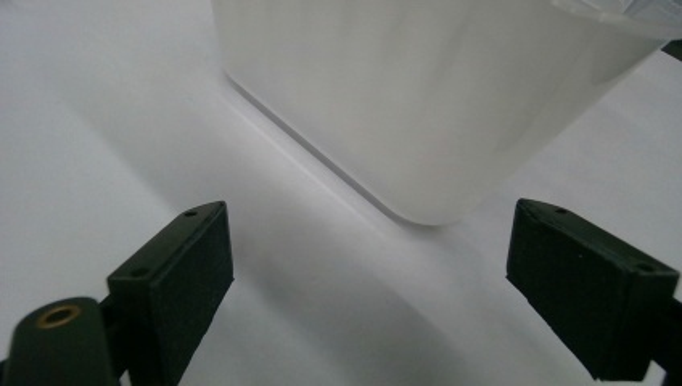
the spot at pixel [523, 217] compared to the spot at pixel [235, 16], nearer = The spot at pixel [523, 217].
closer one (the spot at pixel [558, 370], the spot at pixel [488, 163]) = The spot at pixel [488, 163].
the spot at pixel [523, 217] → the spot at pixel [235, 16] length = 11.8 cm.
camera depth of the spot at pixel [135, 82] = 14.8 cm.
